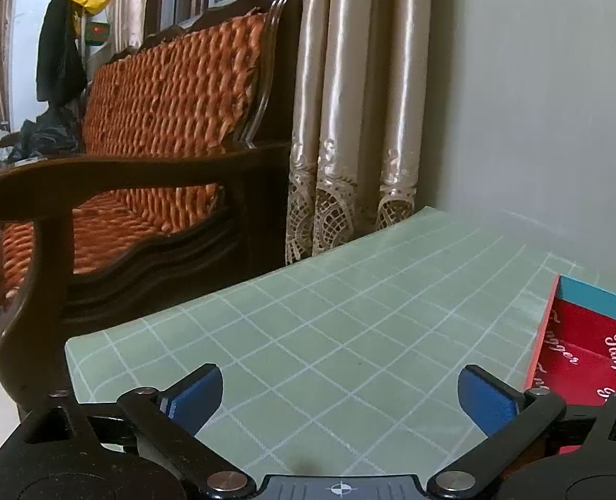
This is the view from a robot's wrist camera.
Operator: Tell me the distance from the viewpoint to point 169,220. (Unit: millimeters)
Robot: ~890 mm
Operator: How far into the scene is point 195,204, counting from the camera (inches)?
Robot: ~31.0 in
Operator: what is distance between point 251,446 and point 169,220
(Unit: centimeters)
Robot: ~78.2 cm
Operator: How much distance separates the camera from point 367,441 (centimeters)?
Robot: ~19.6 cm
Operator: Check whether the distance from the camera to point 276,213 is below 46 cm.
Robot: no
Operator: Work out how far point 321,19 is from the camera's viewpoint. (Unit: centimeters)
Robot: ~52.9 cm
